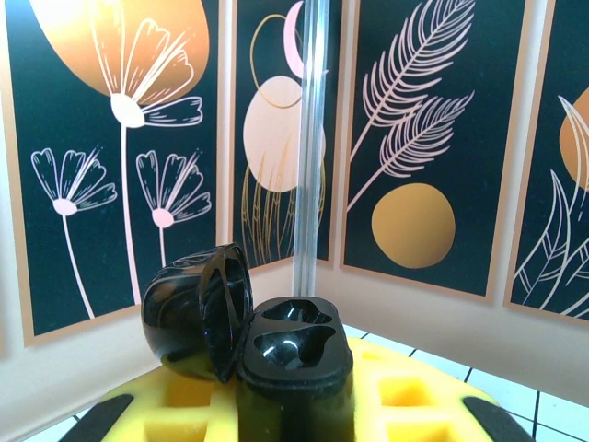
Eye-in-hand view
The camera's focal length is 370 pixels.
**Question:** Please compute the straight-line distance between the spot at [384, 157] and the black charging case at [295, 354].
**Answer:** 29.6 inches

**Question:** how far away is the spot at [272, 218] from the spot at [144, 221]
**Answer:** 12.5 inches

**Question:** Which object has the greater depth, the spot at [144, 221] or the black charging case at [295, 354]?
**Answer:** the spot at [144, 221]

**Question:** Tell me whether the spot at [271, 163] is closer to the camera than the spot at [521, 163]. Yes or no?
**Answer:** no

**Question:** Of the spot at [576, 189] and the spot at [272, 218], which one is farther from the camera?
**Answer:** the spot at [272, 218]

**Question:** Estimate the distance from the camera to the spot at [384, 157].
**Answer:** 30.8 inches

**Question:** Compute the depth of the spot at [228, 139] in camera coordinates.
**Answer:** 27.1 inches

